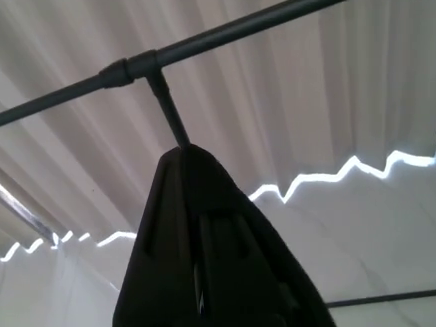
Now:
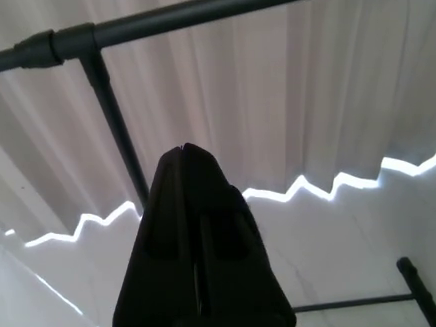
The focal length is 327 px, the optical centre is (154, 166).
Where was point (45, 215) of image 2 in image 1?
[113, 215]
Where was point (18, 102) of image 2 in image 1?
[86, 118]
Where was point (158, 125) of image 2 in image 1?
[210, 127]
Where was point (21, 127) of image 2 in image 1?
[89, 140]
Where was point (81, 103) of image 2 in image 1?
[139, 114]
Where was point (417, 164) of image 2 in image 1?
out of view
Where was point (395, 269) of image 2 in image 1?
out of view
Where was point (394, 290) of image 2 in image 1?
out of view
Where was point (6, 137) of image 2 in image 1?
[77, 150]
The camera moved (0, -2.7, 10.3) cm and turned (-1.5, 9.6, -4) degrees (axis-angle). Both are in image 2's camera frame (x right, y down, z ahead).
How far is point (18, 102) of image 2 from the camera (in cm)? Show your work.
Same point in image 1: (86, 118)
Lens distortion: small
With the camera's turn undone = (86, 118) rotated by (1.5, -9.6, 4) degrees = (30, 100)
Parallax in x = 30 - 18 = 12 px
Pixels from centre = 30 - 154 = -124 px
Depth = (focal length × move right - pixels from centre × move ahead) / parallax = (327 × 0 - (-124) × 10.3) / 12 = (0 - (-1277.2)) / 12 = 1277.2 / 12 = 106.4 cm
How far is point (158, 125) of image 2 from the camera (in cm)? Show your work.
Same point in image 1: (210, 127)
Lens distortion: small
With the camera's turn undone = (210, 127) rotated by (1.5, -9.6, 4) degrees = (158, 121)
Parallax in y = 121 - 125 = -4 px, too small to triangulate
Depth by eye ≈ 115.6 cm
